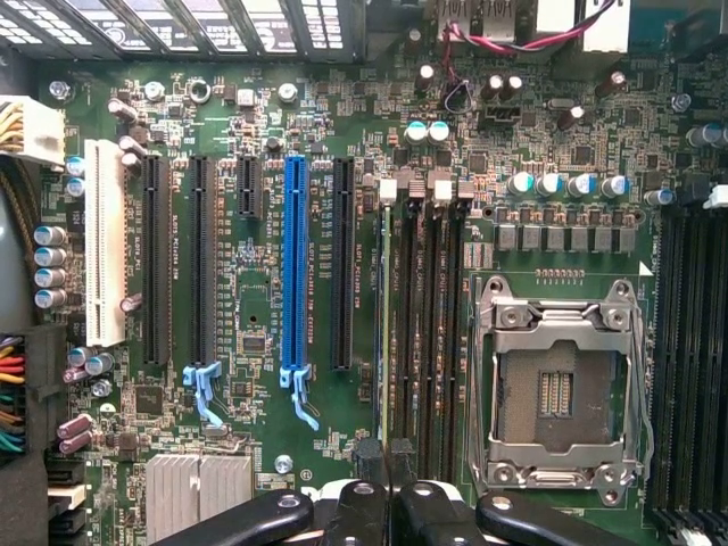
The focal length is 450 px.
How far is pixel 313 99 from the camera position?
0.197 m

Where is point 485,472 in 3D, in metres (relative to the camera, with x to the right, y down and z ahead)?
(0.055, 0.088, 0.201)

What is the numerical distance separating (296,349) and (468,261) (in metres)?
0.085

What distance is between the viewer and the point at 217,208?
19.9 cm

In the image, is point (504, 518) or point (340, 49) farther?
point (340, 49)

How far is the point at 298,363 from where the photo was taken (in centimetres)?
19.4

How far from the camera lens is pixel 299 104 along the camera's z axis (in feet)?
0.645

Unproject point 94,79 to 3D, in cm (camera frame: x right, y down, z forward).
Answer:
(-11.9, -8.8, 19.6)

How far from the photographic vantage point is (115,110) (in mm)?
186

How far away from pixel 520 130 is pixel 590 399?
12.4 centimetres

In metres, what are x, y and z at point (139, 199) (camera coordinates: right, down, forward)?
(-0.100, -0.035, 0.198)

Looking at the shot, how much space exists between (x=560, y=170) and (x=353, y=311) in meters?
0.111

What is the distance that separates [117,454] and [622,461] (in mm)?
230

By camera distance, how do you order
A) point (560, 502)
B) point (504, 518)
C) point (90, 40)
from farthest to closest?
point (560, 502) > point (90, 40) > point (504, 518)

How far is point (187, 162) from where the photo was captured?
0.198 meters

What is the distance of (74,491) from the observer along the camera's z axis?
201mm

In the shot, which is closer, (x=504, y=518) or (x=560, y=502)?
(x=504, y=518)

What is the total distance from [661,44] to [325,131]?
0.151m

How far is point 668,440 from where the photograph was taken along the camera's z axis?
20.0 cm

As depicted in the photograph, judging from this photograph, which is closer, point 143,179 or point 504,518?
point 504,518

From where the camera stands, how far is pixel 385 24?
18.7 cm

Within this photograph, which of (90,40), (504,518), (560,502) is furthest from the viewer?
(560,502)

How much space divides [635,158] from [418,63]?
0.105 m
